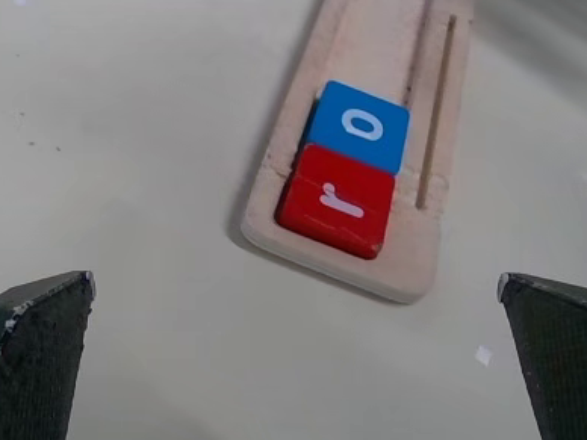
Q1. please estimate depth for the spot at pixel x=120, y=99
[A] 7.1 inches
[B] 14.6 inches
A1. A

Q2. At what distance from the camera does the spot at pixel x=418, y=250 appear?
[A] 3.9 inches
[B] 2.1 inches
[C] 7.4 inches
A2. C

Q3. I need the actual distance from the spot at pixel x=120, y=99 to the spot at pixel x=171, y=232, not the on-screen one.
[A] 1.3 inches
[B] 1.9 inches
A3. B

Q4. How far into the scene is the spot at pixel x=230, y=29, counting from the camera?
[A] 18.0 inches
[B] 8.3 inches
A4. B

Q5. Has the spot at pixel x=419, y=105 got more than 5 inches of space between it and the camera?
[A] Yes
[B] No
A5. A

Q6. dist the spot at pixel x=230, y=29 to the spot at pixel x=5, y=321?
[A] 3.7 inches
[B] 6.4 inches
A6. B

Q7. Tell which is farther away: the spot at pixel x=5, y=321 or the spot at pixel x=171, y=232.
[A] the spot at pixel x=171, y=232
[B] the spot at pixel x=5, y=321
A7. A

